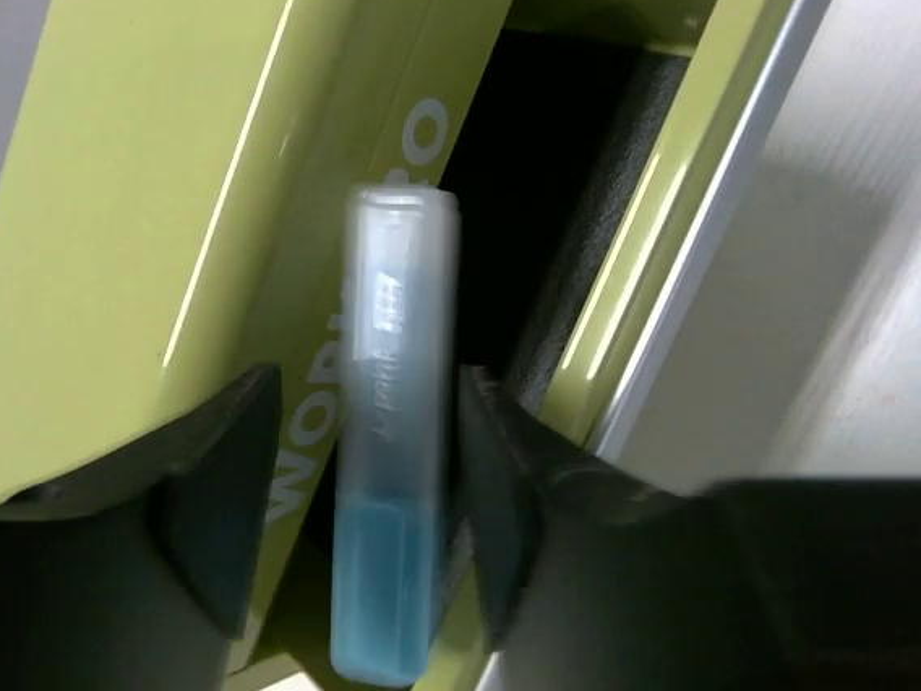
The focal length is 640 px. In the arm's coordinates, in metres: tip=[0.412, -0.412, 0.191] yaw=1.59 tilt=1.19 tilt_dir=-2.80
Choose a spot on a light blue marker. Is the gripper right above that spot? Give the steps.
Light blue marker: at (404, 229)
Going straight down, the gripper lands at: (367, 379)
Offset right in the picture ≈ 0.017 m
Offset up in the picture ≈ 0.032 m
Picture right, in the arm's axes = (cos(yaw), sin(yaw)) = (cos(1.59), sin(1.59)) = (-0.019, 1.000)
Picture up, in the arm's axes = (-sin(yaw), cos(yaw)) = (-1.000, -0.019)
Move = offset right * picture right + offset up * picture up = 0.017 * (-0.019, 1.000) + 0.032 * (-1.000, -0.019) = (-0.032, 0.016) m
New position = tip + move = (0.412, -0.412) + (-0.032, 0.016) = (0.380, -0.396) m
Length of the move = sqrt((-0.032)^2 + 0.016^2) = 0.036 m
Lined up (within 0.02 m)? 0.036 >= 0.02, so no
